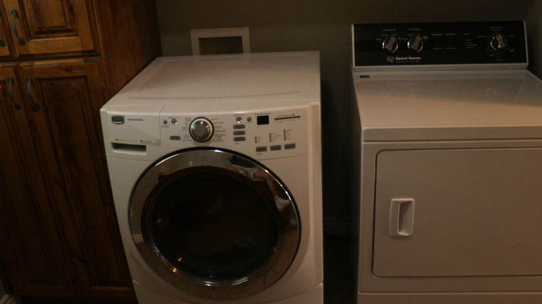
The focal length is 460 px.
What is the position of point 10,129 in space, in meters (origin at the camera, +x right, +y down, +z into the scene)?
(-0.84, -0.07, 1.48)

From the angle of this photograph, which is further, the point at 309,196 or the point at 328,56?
the point at 328,56

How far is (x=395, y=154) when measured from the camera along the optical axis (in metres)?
1.25

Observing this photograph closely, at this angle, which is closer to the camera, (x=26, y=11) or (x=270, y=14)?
(x=26, y=11)

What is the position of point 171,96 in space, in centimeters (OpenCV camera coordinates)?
(-29, -16, 134)

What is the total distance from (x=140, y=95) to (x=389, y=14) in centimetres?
103

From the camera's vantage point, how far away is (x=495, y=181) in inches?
49.5

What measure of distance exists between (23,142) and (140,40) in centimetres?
53

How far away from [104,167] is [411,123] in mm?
967

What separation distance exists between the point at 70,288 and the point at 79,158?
55 cm

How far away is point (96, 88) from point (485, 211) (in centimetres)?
119

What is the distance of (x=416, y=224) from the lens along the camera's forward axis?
1322mm

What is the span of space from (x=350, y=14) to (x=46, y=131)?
1.19 metres

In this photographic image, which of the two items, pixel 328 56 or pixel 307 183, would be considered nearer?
pixel 307 183

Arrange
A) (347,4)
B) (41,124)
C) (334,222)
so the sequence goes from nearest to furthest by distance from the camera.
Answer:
(41,124)
(347,4)
(334,222)

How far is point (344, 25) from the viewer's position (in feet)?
6.03

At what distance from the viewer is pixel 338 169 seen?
6.82 ft

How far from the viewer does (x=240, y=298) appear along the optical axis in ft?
4.68

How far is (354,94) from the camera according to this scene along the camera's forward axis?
4.96 feet

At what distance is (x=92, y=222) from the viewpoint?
5.23 ft

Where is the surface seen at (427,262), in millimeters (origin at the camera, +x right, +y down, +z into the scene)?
(466, 329, 1373)

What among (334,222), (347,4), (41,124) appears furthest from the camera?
(334,222)

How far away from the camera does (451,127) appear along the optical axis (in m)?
1.20
